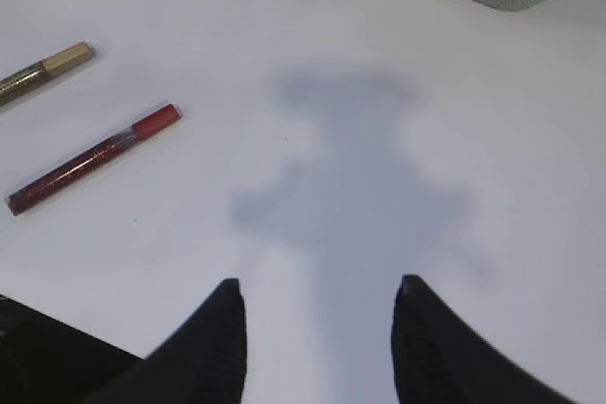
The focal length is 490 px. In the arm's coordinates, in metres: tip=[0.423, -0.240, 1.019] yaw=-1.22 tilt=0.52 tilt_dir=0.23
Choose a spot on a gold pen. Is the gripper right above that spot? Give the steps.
Gold pen: at (36, 75)
Where the gripper would land: (290, 253)
Error right in the image ≈ -0.180 m
Error up in the image ≈ 0.129 m
Image right, in the arm's axes = (cos(yaw), sin(yaw)) = (cos(-1.22), sin(-1.22)) = (0.344, -0.939)
Image up, in the arm's axes = (-sin(yaw), cos(yaw)) = (0.939, 0.344)
Move = error right * image right + error up * image up = -0.180 * (0.344, -0.939) + 0.129 * (0.939, 0.344) = (0.059, 0.213) m
New position = tip + move = (0.423, -0.240) + (0.059, 0.213) = (0.482, -0.027) m
Distance to move = sqrt(0.059^2 + 0.213^2) = 0.221 m
Lined up (within 0.02 m)? 0.221 >= 0.02, so no
